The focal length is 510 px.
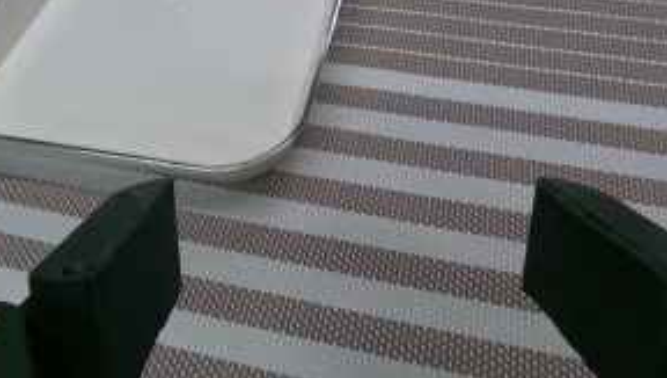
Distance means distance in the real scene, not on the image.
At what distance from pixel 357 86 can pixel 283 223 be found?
0.068 m

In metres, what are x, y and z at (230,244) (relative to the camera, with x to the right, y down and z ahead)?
(-0.035, 0.019, 0.169)

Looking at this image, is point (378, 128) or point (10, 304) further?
point (378, 128)

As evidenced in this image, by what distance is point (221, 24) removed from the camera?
0.227 meters

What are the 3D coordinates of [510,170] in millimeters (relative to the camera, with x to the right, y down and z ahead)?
(63, -7, 183)

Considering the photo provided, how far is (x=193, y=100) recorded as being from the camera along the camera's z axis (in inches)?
7.97

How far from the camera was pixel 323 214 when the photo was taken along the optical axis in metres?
0.174

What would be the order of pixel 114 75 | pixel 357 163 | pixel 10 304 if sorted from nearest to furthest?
1. pixel 10 304
2. pixel 357 163
3. pixel 114 75

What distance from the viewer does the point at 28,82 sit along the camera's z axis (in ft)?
0.689

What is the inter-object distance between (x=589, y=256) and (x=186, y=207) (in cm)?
13.4

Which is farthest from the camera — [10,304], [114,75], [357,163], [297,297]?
[114,75]

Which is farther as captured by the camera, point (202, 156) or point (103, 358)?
point (202, 156)

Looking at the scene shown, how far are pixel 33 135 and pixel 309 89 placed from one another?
112 millimetres

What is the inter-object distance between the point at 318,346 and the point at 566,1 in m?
0.189

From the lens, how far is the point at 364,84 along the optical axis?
0.673 feet

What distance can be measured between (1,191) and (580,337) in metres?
0.192

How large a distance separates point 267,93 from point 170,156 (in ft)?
0.152

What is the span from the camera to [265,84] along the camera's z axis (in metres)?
0.206

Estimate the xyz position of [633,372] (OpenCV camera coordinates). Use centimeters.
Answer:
(4.1, 2.5, 7.2)

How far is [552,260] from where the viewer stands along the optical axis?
8.9cm

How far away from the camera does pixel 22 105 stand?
203 mm

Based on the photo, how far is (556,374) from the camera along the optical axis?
146 millimetres
